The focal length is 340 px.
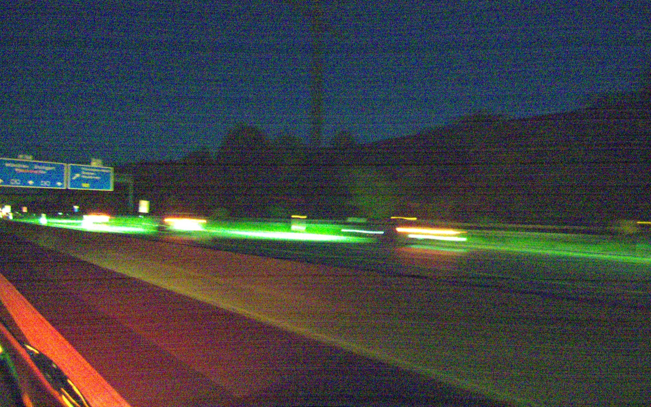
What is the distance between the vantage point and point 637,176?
19.6 meters

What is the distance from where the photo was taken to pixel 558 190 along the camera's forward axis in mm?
21042

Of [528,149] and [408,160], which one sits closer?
[528,149]

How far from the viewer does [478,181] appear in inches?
966

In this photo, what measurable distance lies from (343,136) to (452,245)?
26412 millimetres

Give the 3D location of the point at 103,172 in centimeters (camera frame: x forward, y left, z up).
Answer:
(6297, 4033, 543)

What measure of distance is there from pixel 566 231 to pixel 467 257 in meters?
9.99

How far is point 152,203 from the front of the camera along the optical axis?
63934 mm

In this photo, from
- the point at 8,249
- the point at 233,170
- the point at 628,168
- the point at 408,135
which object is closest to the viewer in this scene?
the point at 8,249

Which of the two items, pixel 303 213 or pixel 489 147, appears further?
pixel 303 213

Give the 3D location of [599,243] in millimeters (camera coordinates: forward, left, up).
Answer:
(16732, -13806, -1956)

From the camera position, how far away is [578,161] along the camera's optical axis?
21.8 metres

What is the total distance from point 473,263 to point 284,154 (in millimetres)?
32299

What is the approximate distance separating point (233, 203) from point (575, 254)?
42519 mm

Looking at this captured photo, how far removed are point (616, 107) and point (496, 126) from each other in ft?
26.7

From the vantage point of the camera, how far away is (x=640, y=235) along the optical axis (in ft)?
52.6

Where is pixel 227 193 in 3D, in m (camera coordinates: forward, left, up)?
(50.90, 14.01, 1.29)

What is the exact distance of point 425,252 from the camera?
506 inches

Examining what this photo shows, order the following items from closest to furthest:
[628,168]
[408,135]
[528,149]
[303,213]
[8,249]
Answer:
[8,249], [628,168], [528,149], [303,213], [408,135]

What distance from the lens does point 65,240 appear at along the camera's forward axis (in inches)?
476

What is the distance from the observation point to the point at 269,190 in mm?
41296

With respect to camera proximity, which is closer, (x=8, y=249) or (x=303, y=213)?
(x=8, y=249)

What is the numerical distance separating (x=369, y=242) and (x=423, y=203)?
10048 millimetres
